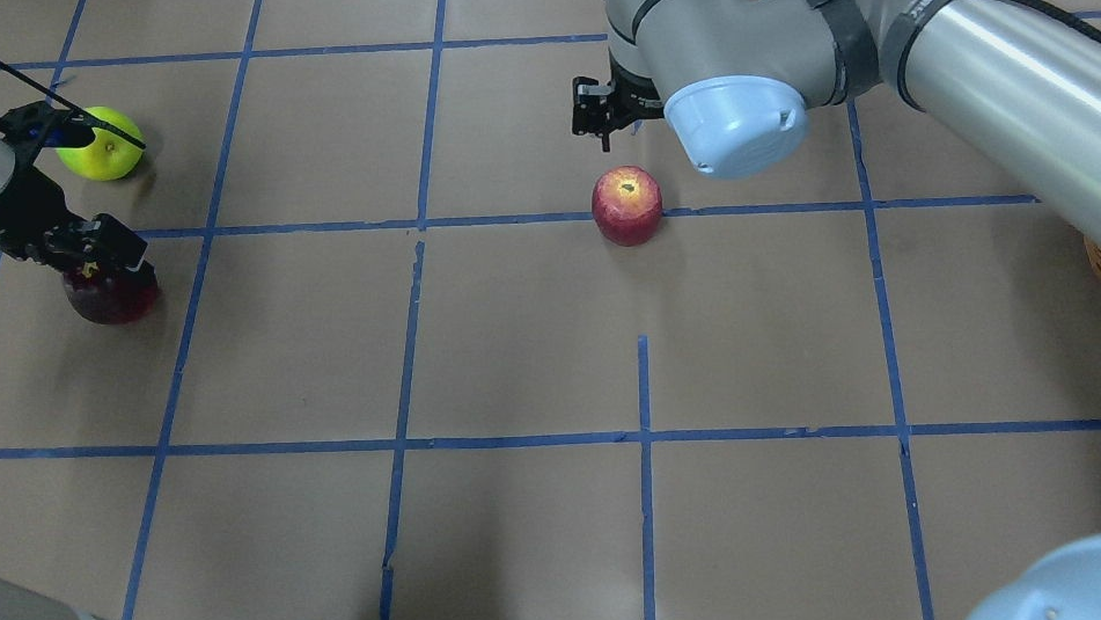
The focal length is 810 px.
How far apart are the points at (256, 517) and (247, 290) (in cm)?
23.7
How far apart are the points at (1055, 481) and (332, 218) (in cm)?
78.0
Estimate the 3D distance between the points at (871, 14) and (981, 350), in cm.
45.8
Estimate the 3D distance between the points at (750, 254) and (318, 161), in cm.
50.6
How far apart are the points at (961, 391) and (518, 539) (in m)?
0.447
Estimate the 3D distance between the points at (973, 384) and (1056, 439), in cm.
8.7
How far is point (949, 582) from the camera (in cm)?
71.9
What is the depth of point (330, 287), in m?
0.868
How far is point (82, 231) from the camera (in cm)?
74.5
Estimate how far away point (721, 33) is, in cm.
47.4
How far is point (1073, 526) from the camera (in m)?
0.734
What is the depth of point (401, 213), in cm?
90.1
